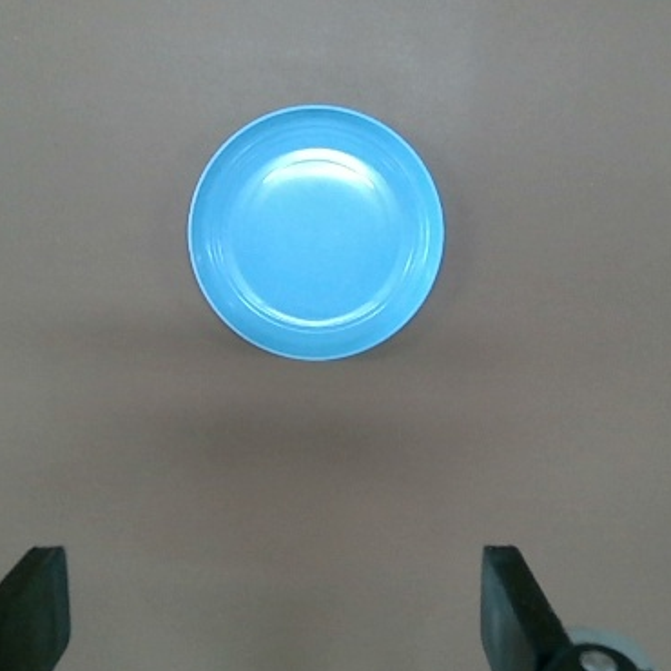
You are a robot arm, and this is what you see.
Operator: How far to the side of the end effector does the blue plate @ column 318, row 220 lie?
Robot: 0.3 inches right.
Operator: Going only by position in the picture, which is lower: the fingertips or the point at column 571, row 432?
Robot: The fingertips.
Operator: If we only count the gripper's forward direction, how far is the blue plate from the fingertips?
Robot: 16.0 inches.
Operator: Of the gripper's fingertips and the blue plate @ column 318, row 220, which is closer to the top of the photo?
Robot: The blue plate @ column 318, row 220.
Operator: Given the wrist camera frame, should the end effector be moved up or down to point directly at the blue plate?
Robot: Up.
